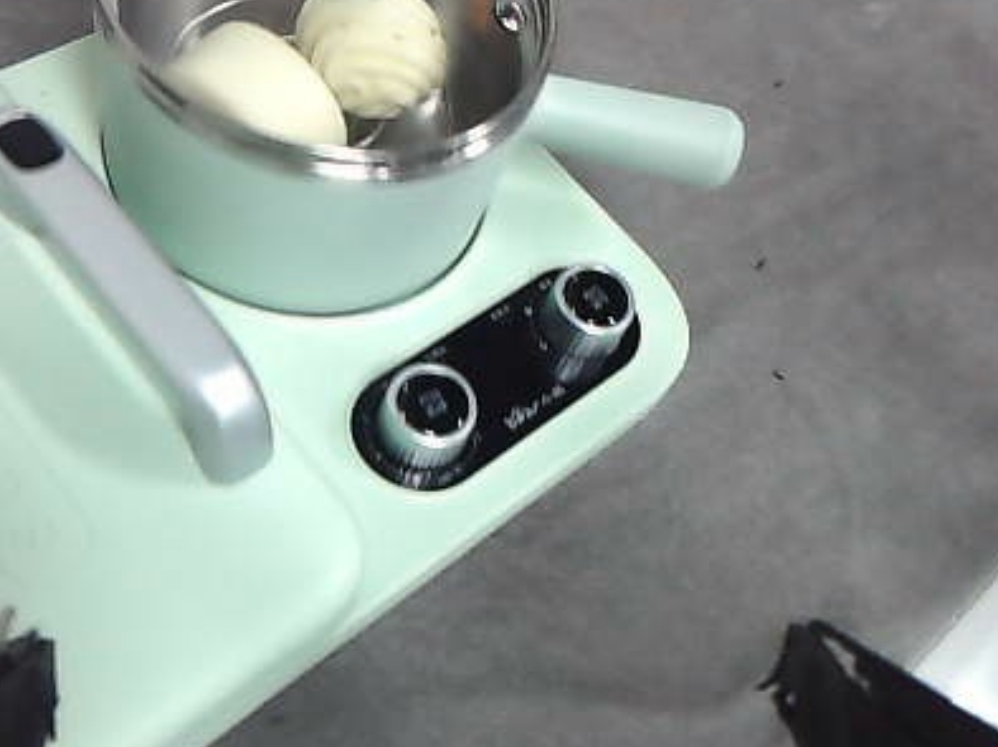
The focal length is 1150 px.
The small steamer at pixel (302, 188) is located 0.254 m from the end effector's fingertips.
